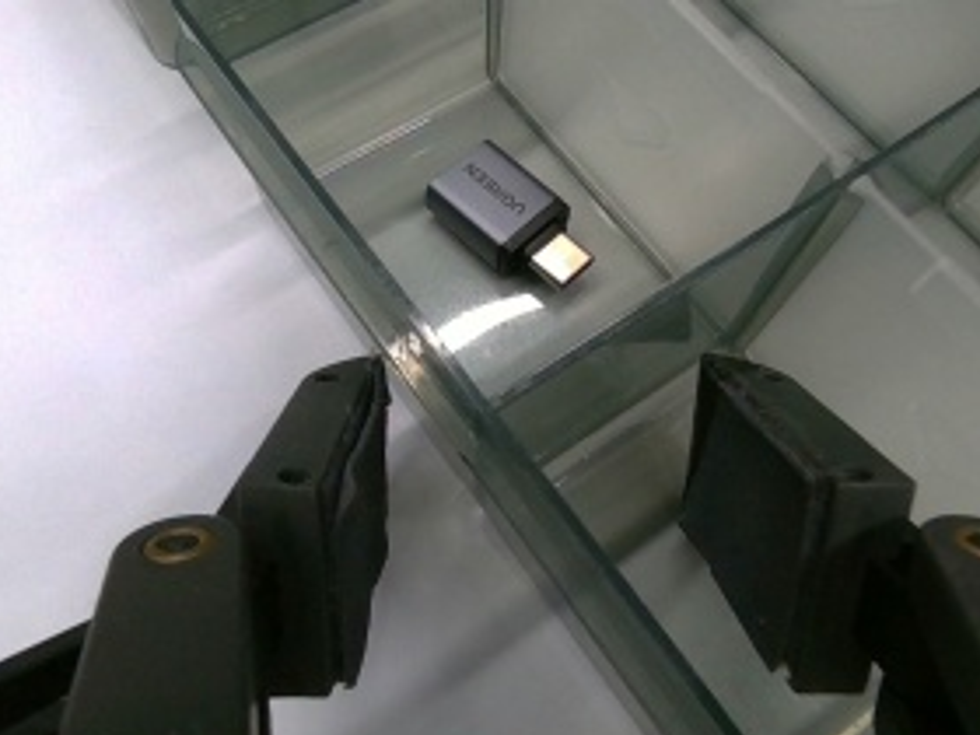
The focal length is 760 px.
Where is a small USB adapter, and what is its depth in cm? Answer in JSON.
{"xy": [491, 201], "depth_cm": 11.7}
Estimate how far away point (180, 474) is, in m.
0.109
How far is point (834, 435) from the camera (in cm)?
7.0
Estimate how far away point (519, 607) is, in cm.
10.4
